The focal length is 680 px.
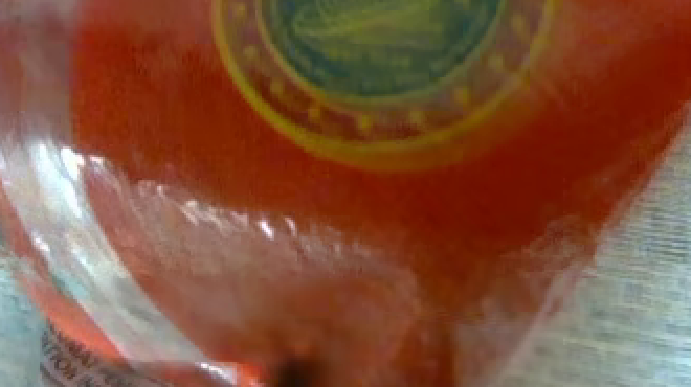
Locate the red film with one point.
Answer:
(384, 90)

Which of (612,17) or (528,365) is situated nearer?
(612,17)

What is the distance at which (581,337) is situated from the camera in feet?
0.35

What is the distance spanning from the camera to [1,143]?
12.3 cm

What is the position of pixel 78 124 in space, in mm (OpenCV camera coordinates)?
(-46, -12, 116)

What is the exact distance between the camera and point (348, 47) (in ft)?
0.29

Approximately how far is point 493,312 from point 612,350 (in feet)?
0.07

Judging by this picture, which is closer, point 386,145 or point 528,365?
point 386,145

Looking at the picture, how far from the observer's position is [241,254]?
106 mm

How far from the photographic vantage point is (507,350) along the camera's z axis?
0.11 m

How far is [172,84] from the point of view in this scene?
0.11 m

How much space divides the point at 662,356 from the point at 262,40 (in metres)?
0.08

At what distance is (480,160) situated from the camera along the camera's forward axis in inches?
3.53

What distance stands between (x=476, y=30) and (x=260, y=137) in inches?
1.48

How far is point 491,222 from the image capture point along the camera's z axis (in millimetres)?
94

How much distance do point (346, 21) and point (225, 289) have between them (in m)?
0.05

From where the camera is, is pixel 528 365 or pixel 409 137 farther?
pixel 528 365

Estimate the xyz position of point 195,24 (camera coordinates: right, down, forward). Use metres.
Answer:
(-0.023, -0.027, 0.105)
